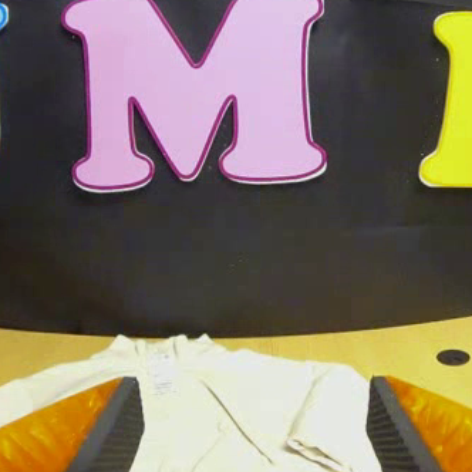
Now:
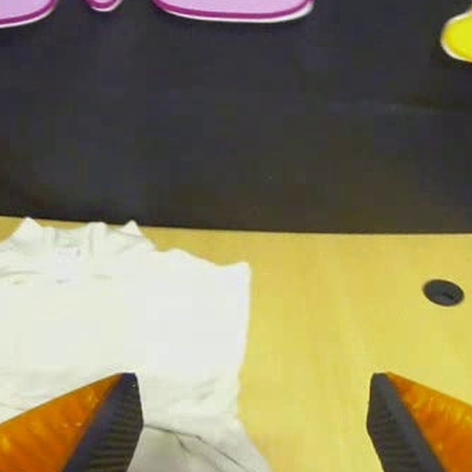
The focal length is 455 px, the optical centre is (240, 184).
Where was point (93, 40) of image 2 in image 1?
[177, 200]
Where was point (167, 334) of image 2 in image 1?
[243, 409]
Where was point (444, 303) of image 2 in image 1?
[454, 364]
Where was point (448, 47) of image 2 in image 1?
[424, 179]
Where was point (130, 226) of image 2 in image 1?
[204, 338]
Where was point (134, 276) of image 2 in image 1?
[213, 370]
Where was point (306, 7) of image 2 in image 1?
[323, 168]
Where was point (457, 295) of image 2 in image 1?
[464, 358]
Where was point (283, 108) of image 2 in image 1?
[314, 239]
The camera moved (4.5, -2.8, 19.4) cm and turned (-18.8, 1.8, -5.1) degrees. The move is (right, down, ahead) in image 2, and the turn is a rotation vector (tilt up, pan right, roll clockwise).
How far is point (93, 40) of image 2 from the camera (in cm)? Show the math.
Match in image 1: (177, 200)
Lens distortion: too large to triangulate
Estimated depth ≈ 41.7 cm
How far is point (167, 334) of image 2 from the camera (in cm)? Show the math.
Match in image 1: (243, 409)
Lens distortion: too large to triangulate
Estimated depth ≈ 43.0 cm
